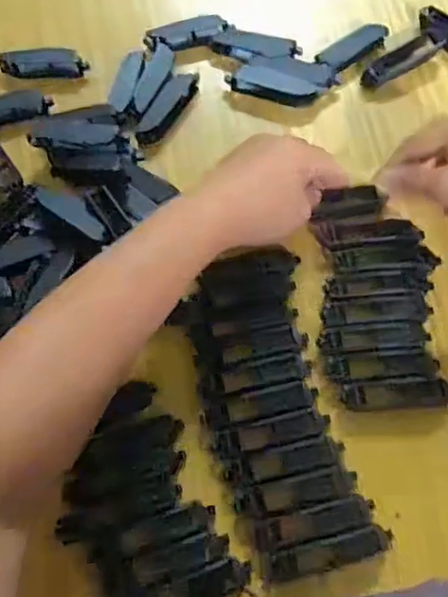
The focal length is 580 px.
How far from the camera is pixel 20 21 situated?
0.496m

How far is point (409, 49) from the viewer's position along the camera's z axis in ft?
1.570

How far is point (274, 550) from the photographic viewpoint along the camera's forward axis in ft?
1.166

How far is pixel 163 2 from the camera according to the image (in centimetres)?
51.1

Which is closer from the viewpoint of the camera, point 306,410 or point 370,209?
point 306,410

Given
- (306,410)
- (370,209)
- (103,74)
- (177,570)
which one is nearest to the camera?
(177,570)

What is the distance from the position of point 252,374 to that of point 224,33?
29.0 cm

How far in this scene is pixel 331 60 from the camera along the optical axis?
458 mm

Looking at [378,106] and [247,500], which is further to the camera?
[378,106]

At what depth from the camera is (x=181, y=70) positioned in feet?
1.522

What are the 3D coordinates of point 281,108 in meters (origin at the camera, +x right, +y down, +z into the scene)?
(0.047, -0.155, 0.462)

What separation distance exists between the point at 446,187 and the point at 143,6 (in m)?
0.327

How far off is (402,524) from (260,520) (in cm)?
8.4

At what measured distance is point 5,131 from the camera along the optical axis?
0.441 m

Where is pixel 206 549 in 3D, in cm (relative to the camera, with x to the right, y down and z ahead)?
(-1.1, 14.8, 35.2)

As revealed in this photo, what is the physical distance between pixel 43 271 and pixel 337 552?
25.9cm

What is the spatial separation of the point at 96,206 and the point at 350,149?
20.2 centimetres

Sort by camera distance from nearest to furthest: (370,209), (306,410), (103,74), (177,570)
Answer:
1. (177,570)
2. (306,410)
3. (370,209)
4. (103,74)

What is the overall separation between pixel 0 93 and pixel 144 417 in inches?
11.80

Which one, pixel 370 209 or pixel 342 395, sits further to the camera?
pixel 370 209

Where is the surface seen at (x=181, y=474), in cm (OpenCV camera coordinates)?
(-2.7, 11.0, 36.8)

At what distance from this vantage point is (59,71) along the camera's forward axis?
47.0 centimetres

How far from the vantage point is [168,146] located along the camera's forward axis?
44.9 centimetres
